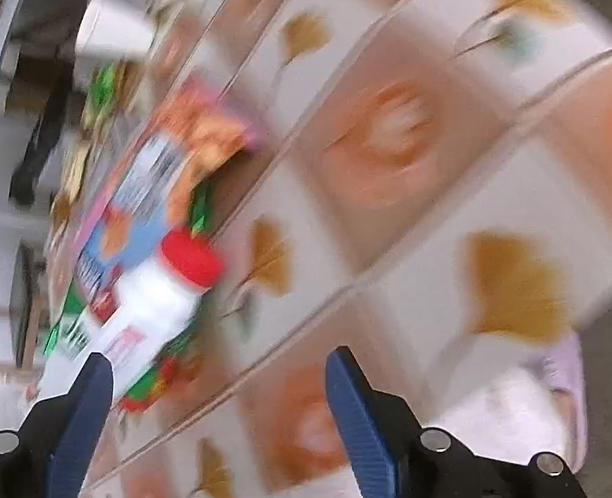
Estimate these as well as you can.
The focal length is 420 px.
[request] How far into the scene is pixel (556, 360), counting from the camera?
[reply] Roughly 11.9 cm.
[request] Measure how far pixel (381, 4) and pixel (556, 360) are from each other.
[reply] Roughly 18.5 cm.
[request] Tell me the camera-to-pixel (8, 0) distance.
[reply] Roughly 65.3 cm.
